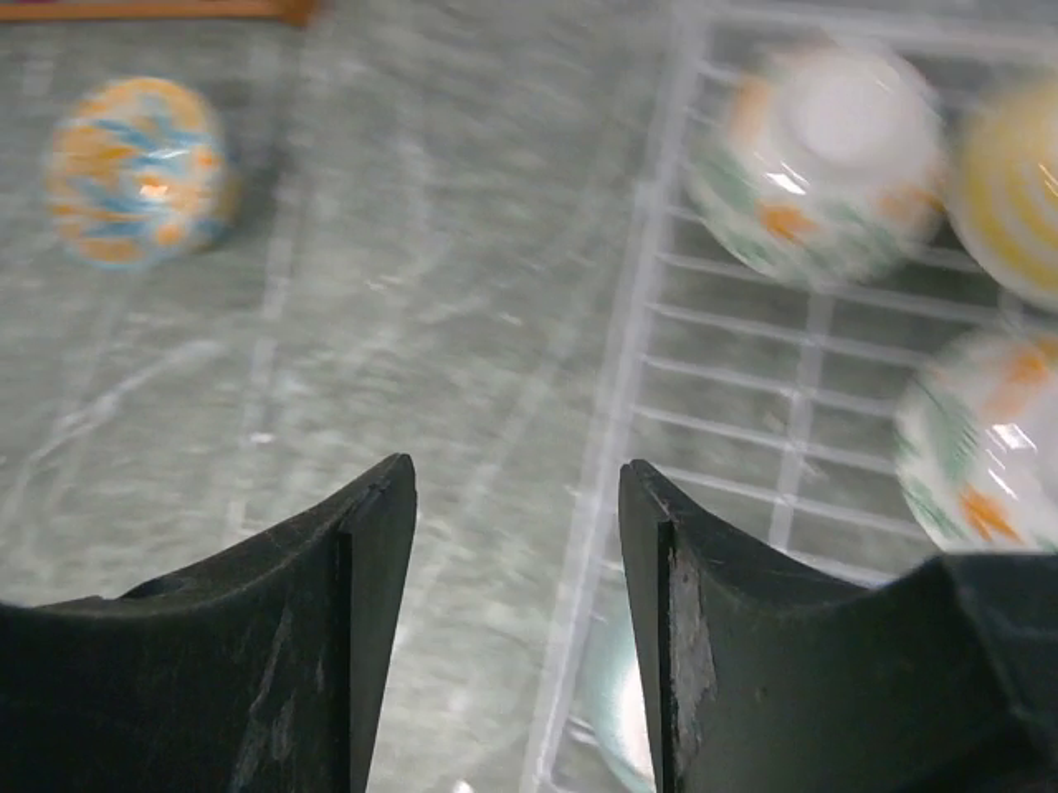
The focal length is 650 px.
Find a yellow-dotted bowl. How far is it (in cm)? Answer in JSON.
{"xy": [1004, 185], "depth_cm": 28.5}
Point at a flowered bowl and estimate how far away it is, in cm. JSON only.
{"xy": [976, 413], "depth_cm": 27.0}
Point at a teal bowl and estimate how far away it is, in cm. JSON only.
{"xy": [612, 661], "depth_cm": 35.9}
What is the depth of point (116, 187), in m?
0.426
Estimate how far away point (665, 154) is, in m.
0.388
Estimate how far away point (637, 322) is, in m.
0.380
